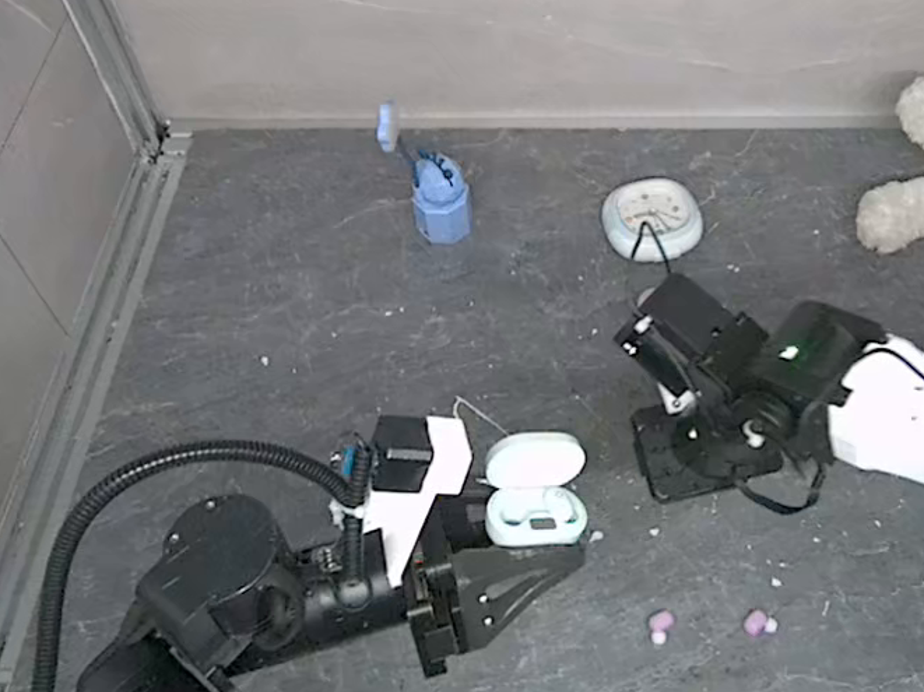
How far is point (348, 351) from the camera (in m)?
1.035
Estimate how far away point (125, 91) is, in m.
1.202
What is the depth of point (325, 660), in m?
0.842
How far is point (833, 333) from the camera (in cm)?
58.4
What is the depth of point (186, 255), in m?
1.116
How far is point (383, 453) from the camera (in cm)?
51.5
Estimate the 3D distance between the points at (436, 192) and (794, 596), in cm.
52.1
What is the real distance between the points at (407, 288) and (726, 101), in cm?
45.0
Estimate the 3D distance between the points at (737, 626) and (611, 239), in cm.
41.6
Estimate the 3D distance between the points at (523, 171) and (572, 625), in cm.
52.3
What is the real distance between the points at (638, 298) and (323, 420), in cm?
33.4
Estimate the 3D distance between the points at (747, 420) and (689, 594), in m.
0.364
